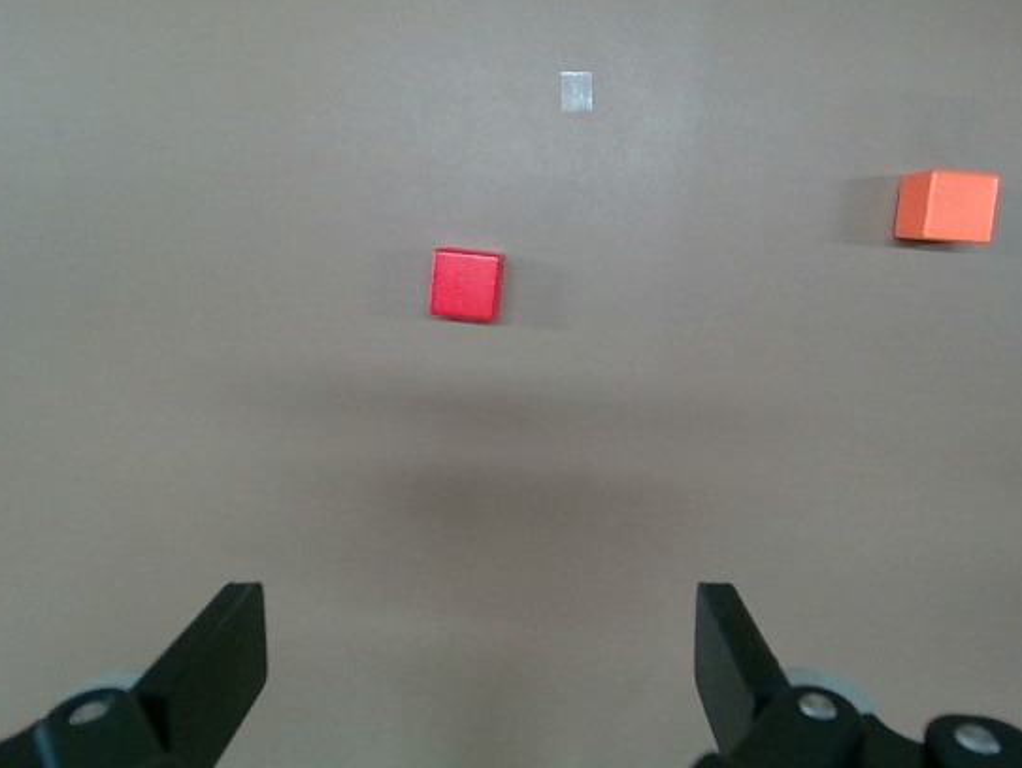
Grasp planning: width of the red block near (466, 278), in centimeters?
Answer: About 5.0 cm.
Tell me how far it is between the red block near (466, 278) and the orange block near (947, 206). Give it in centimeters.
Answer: About 35.4 cm.
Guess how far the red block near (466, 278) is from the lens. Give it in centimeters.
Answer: About 53.8 cm.
